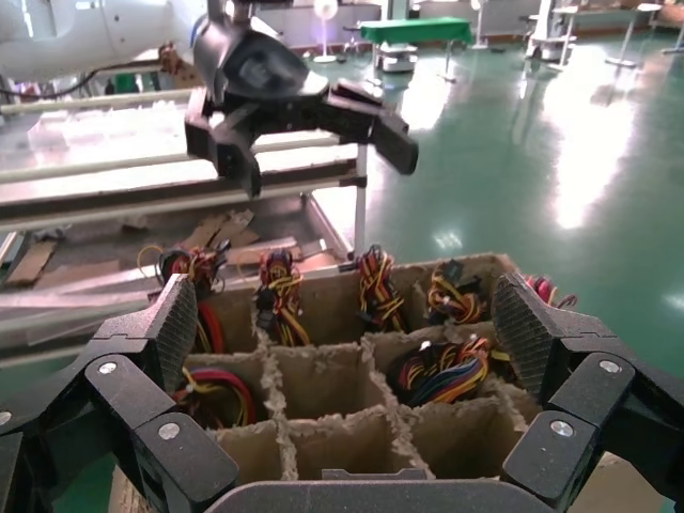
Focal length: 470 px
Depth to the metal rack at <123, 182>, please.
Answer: around 1.05 m
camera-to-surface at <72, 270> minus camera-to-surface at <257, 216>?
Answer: around -0.32 m
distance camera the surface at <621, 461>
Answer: around 0.34 m
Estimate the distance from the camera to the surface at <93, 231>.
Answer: around 1.65 m
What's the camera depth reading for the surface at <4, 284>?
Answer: around 1.31 m
